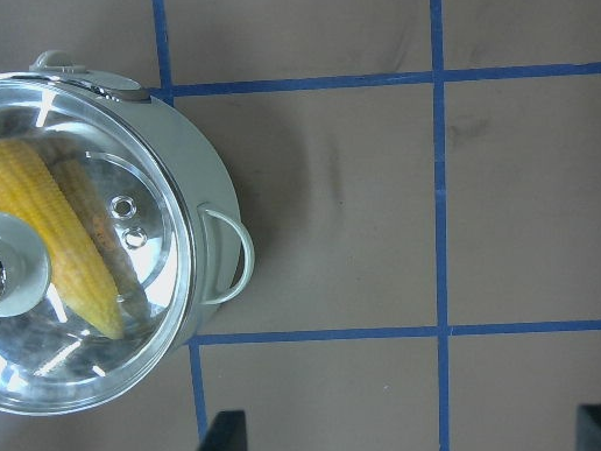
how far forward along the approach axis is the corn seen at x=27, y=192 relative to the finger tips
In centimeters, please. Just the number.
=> 25.7
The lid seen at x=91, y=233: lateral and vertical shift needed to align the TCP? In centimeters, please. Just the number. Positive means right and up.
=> -23.3, 2.2
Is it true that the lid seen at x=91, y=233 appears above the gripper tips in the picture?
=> yes
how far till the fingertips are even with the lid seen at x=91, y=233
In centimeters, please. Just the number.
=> 27.3
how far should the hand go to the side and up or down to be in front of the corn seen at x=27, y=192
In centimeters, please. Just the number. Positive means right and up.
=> -27.3, 5.5
